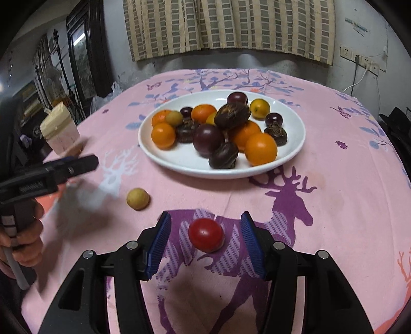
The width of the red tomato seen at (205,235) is 3.1 centimetres.
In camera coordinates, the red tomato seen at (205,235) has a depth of 12.0 centimetres.
